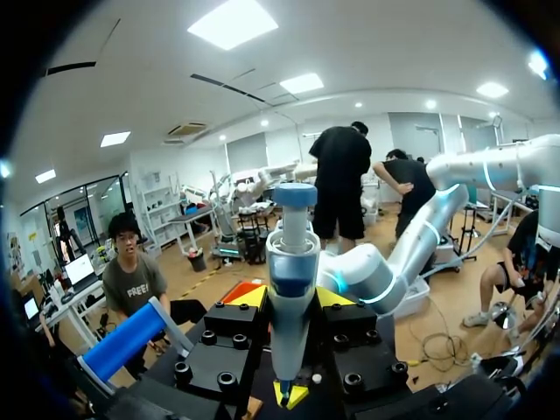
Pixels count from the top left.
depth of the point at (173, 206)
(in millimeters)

approx. 4310mm

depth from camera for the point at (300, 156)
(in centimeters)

approx. 515.6cm

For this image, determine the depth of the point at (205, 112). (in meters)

approx. 2.767m

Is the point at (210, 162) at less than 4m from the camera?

no

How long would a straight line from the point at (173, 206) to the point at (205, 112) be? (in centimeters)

approx. 272.6cm

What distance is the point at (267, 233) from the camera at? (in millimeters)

approx. 2773mm

